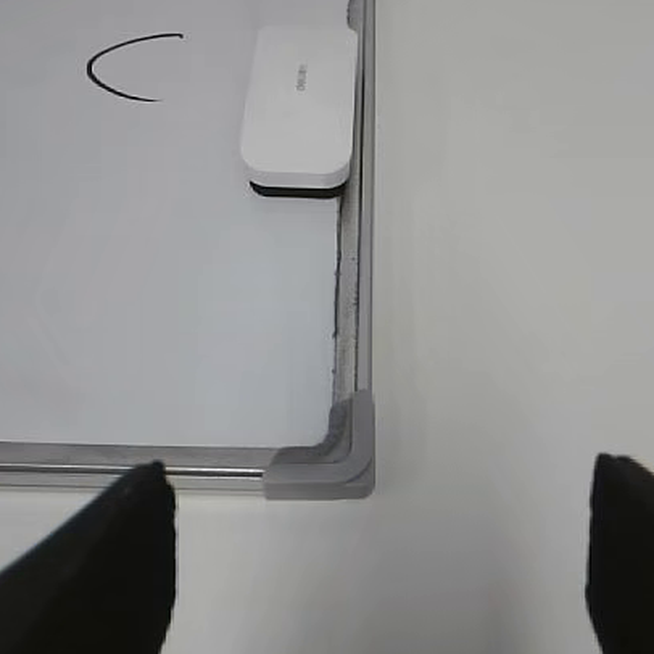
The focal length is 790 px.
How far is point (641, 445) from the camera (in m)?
0.367
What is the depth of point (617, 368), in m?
0.390
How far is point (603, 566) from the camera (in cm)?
11.5
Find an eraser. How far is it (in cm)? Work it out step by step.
Position in the image: (300, 103)
Edge pixels: (245, 102), (353, 106)
Span in pixels = √((353 − 245)² + (106 − 102)²) = 108 px
True span ≈ 6.1 cm
Depth = focal length × true span / span in pixels = 790 × 6.1 / 108 = 44.6 cm
